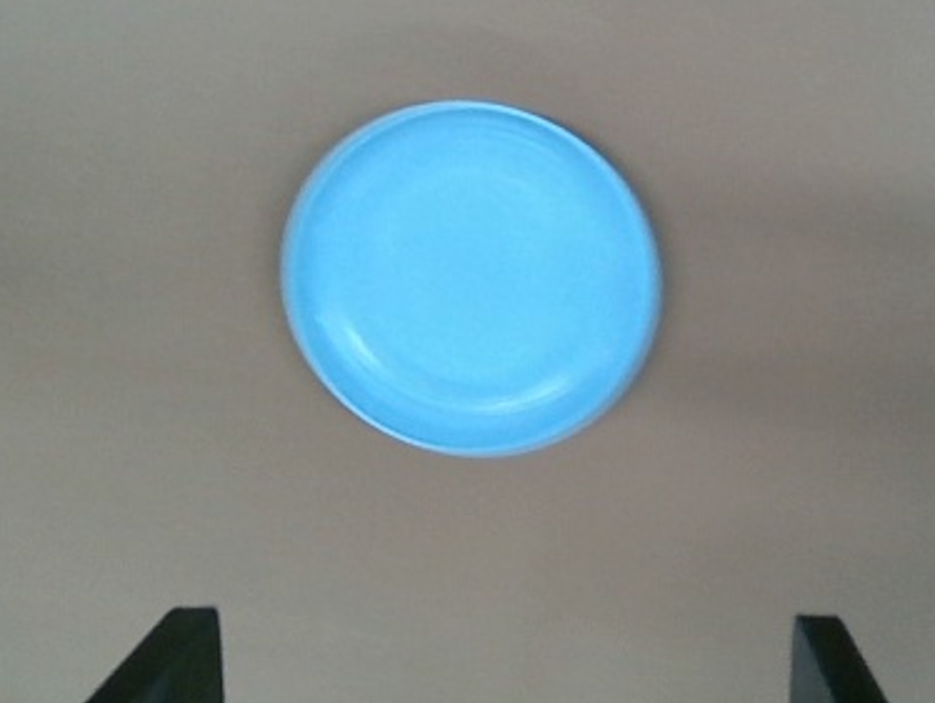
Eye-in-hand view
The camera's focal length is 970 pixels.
is the plate at [468, 256] more right than the gripper fingers No.
Is the plate at [468, 256] still farther away than 0.2 m along the line the tool tip is pointing? Yes.
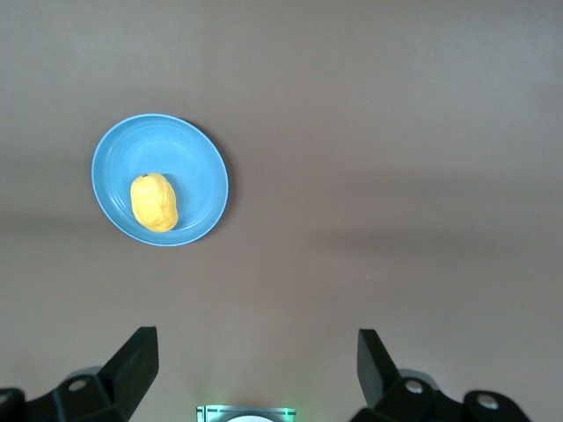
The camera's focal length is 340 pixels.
is the plate at [145, 144] more right than the gripper fingers No.
Is the plate at [145, 144] still farther away than 0.8 m along the line the tool tip is pointing? No.
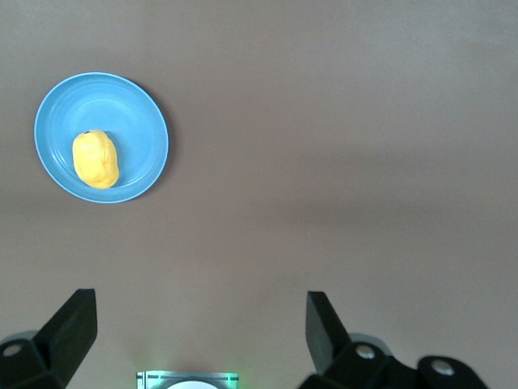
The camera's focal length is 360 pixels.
is the plate at [103, 102] more right than the gripper fingers No.
Is the plate at [103, 102] still farther away than 1 m along the line the tool tip is pointing? No.
